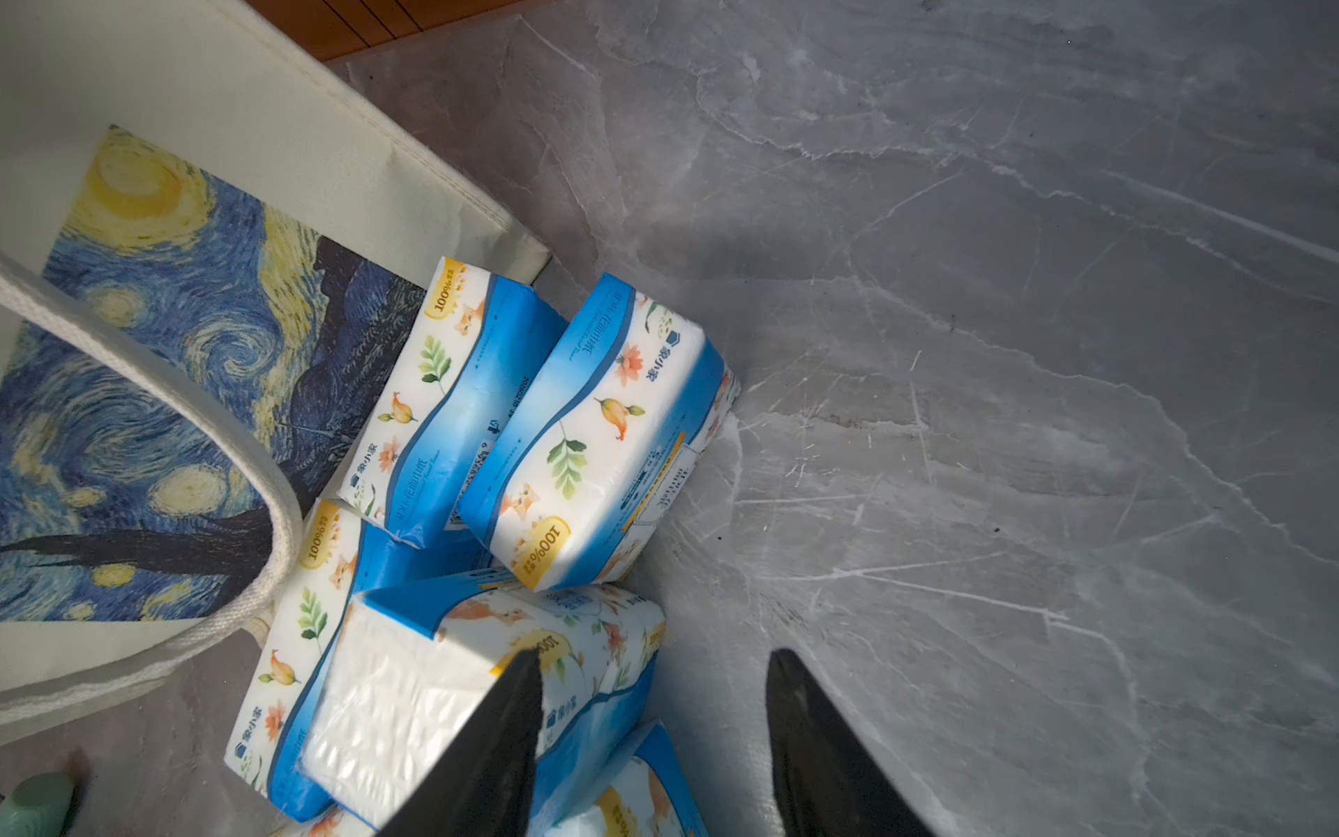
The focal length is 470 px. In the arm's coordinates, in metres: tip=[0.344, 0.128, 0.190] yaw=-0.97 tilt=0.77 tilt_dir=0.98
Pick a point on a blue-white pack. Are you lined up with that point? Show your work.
Blue-white pack: pixel (569, 495)
Going straight down, the gripper lands at: (764, 586)
Error right in the picture ≈ -0.071 m
Error up in the picture ≈ 0.040 m
Picture right, in the arm's axes = (cos(yaw), sin(yaw)) = (cos(-0.97), sin(-0.97)) = (0.565, -0.825)
Picture up, in the arm's axes = (-sin(yaw), cos(yaw)) = (0.825, 0.565)
Move = error right · picture right + error up · picture up = -0.071 · (0.565, -0.825) + 0.040 · (0.825, 0.565) = (-0.007, 0.081) m
New position = tip + move = (0.344, 0.128) + (-0.007, 0.081) = (0.337, 0.209) m
Length of the move = √((-0.007)² + 0.081²) = 0.081 m
Lined up (within 0.02 m)? 0.081 ≥ 0.02, so no
